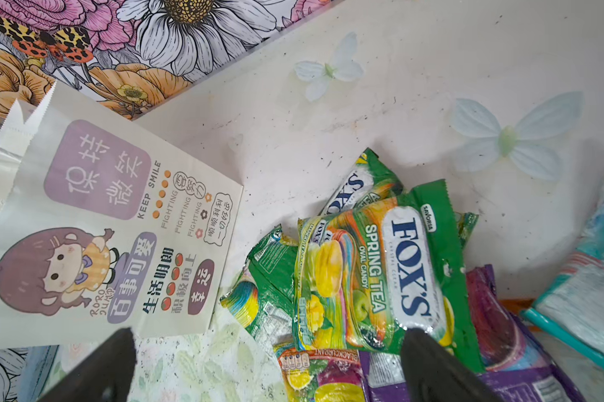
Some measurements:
**If this photo were flipped vertically, which side would the bag @ [104, 216] be on, left or right?
A: right B: left**
B

**During a right-to-left gripper sweep in the camera's view, is the green packet @ [380, 277] reached before or after the gripper's present spot?
A: after B: before**
B

